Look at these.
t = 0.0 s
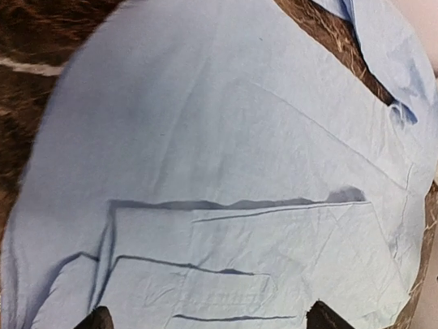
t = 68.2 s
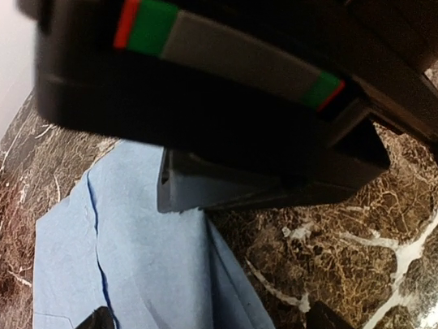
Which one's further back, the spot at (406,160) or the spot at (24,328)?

Farther: the spot at (24,328)

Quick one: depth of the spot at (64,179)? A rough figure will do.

It's 29 cm away.

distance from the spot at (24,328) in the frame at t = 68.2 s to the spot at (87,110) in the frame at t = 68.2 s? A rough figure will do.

Roughly 39 cm.

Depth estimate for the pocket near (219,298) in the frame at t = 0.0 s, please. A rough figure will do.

The depth is 21 cm.

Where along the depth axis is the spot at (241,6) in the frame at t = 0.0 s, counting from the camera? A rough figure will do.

22 cm from the camera.

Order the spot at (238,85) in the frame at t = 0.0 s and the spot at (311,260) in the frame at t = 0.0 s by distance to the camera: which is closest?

the spot at (238,85) in the frame at t = 0.0 s

